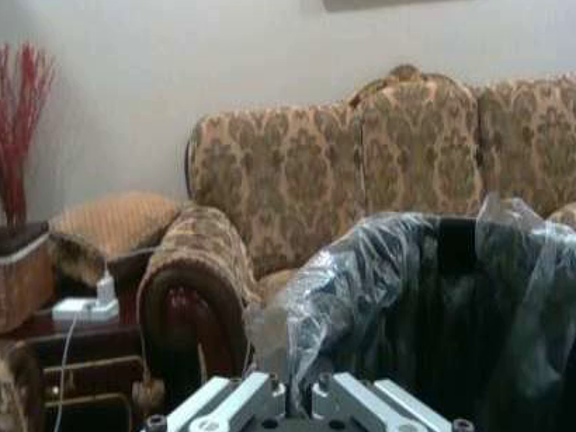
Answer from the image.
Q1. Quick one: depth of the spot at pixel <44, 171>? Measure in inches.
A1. 80.4

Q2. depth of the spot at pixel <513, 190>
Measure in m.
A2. 1.768

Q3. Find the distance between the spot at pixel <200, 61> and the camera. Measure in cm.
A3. 207.2

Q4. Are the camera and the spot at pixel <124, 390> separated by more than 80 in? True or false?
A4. false

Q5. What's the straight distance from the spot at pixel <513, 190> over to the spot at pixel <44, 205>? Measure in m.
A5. 2.007

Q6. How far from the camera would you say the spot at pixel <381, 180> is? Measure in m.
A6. 1.919

